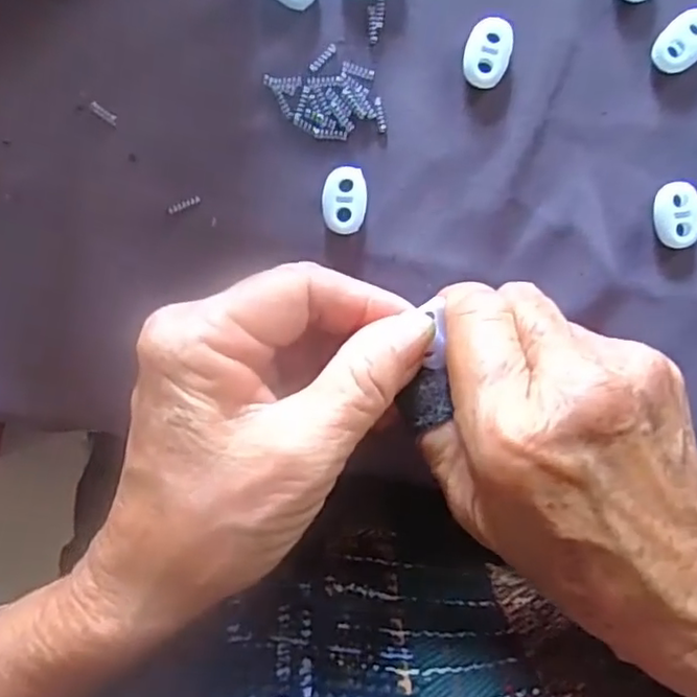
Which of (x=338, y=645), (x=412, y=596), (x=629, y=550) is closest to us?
(x=629, y=550)

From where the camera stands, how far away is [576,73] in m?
0.224

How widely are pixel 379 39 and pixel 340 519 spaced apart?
0.603ft

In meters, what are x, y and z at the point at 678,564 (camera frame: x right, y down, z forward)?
(0.088, 0.058, 0.173)

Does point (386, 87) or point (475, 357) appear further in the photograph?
point (386, 87)

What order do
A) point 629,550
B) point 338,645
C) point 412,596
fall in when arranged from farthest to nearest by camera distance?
1. point 412,596
2. point 338,645
3. point 629,550

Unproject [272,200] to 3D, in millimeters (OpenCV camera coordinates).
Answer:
(-27, -53, 234)

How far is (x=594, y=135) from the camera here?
225 millimetres

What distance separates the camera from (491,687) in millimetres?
212

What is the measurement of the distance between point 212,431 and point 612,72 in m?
0.181

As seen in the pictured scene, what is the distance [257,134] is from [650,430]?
0.524ft

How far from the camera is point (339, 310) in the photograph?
19.6cm

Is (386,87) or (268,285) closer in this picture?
(268,285)

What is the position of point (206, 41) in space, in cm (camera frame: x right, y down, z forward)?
(-4.9, -10.6, 22.6)

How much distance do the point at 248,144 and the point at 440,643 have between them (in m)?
0.188

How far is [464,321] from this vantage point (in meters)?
0.190

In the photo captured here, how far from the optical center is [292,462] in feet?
0.566

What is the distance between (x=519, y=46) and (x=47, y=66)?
163 mm

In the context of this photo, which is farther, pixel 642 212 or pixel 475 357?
pixel 642 212

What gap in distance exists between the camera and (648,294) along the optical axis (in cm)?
23.1

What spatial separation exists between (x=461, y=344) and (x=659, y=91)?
0.123m

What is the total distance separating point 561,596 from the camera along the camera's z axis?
7.11 inches

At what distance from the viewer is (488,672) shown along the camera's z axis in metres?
0.218
